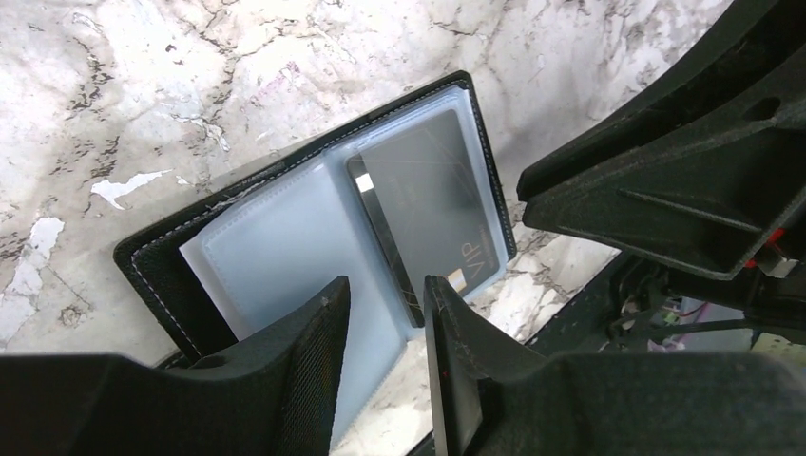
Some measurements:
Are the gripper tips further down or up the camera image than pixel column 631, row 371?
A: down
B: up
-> B: up
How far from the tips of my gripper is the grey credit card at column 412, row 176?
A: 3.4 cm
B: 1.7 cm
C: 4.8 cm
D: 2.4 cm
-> C: 4.8 cm
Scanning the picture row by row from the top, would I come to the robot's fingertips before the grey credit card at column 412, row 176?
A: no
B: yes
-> A: no
